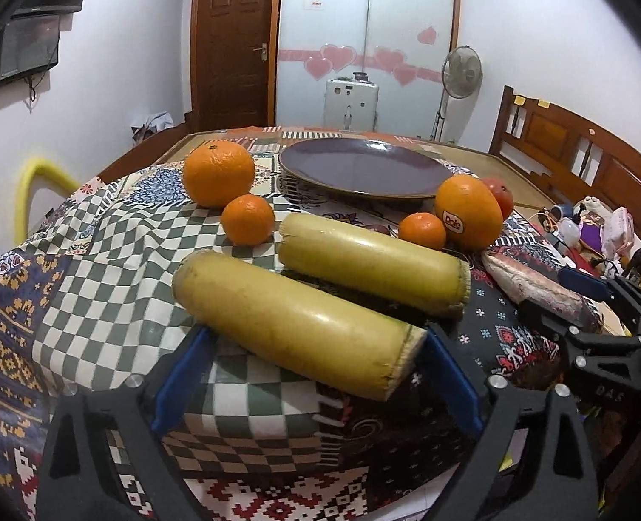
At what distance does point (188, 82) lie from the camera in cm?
199.0

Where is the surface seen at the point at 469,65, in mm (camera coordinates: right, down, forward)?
(1047, -1341, 1203)

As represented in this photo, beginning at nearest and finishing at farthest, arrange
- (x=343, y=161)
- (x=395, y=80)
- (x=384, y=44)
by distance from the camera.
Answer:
(x=343, y=161), (x=384, y=44), (x=395, y=80)

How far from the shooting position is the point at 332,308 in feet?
0.309

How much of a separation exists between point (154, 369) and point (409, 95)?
2.384 meters

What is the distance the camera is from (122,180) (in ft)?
0.912

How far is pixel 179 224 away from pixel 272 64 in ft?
6.589

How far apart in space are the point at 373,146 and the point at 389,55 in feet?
6.578

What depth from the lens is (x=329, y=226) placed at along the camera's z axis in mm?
140

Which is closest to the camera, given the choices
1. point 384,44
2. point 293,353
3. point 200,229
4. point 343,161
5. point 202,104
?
point 293,353

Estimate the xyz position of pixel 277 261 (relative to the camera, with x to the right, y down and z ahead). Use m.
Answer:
(-0.027, 0.001, 0.165)

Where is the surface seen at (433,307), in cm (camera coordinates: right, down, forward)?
(5.7, 2.4, 12.1)

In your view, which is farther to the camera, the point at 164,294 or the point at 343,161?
the point at 343,161

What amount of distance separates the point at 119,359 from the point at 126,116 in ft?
6.468

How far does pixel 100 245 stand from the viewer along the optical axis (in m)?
0.167

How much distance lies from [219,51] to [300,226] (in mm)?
2857

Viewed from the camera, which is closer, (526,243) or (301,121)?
(526,243)

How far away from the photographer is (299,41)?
4.904ft

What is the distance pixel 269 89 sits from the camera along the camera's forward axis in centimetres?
169.8

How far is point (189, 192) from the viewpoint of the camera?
200mm

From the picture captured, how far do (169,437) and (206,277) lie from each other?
0.298 ft

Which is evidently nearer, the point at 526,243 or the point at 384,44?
the point at 526,243

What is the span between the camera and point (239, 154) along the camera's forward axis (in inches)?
7.90
